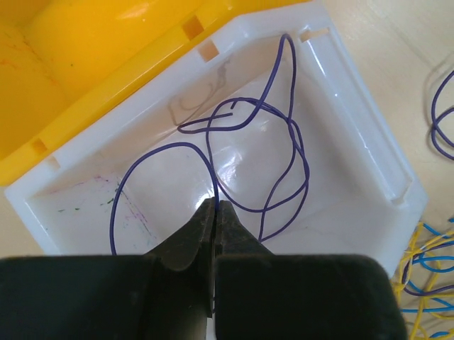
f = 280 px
The side offset from the fingertips to the white rectangular plastic bin at (366, 201) works out to 3.3 inches to the right.
Relative to the end effector, the yellow bin at (76, 57) falls on the left.
The forward offset of the yellow bin at (76, 57) from the gripper's fingertips along the gripper's axis is 4.2 inches.
